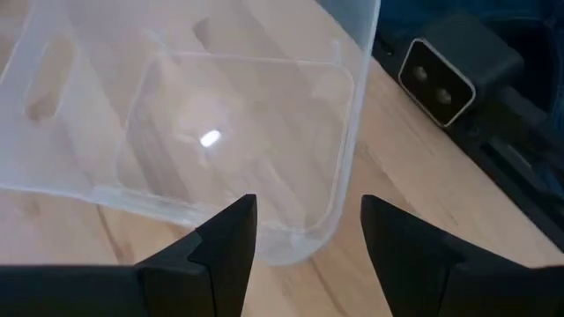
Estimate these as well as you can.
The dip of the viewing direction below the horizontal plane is 70 deg.
